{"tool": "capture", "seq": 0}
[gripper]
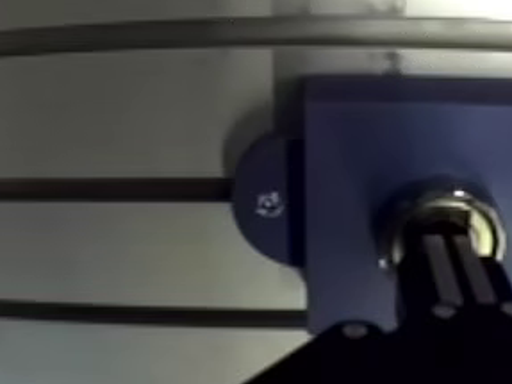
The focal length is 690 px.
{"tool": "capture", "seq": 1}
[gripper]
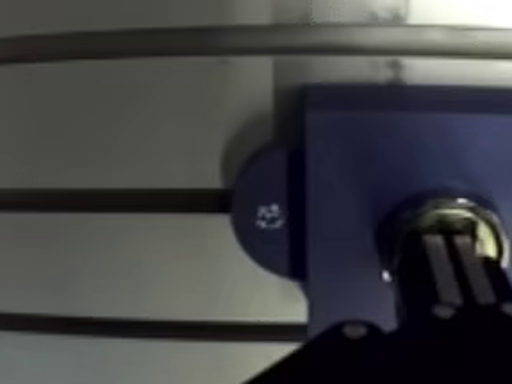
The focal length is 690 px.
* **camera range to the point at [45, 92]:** 19.9 centimeters.
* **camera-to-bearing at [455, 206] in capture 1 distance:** 17.3 centimeters.
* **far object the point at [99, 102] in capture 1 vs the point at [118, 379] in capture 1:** The point at [118, 379] in capture 1.
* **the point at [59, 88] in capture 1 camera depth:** 19.8 centimeters.
